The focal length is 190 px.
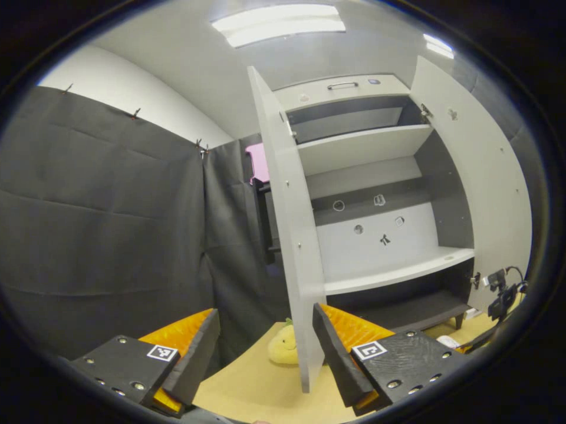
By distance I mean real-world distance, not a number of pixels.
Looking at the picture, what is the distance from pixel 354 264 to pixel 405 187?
0.39m

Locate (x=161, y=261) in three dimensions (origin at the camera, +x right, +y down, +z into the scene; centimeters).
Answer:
(-69.1, 32.7, 88.3)

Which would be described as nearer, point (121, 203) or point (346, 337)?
point (346, 337)

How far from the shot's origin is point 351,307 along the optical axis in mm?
605

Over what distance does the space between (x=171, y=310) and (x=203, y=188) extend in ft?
2.98

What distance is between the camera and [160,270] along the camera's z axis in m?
0.85

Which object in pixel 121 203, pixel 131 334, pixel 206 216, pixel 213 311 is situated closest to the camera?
pixel 213 311

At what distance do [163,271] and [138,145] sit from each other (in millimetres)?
931

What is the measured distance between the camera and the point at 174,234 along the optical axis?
40.66 inches

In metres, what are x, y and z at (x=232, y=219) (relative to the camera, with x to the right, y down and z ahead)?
(-0.282, 0.051, 1.028)

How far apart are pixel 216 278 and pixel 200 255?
0.17m

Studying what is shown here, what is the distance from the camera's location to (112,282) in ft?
1.81

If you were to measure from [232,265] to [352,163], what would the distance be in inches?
31.95

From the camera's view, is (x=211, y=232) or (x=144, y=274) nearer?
(x=144, y=274)

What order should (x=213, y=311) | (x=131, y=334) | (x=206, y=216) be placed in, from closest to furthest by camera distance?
(x=213, y=311) < (x=131, y=334) < (x=206, y=216)

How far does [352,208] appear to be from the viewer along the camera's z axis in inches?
26.94

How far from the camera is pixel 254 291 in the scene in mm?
873

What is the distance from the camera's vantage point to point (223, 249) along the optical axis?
0.98m

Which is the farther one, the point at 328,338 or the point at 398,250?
the point at 398,250

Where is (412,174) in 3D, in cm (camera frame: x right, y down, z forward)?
(52.0, -17.1, 61.1)

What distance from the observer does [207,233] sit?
1.04 meters

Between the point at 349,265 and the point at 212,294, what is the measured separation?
0.75 meters

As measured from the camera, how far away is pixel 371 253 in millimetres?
624
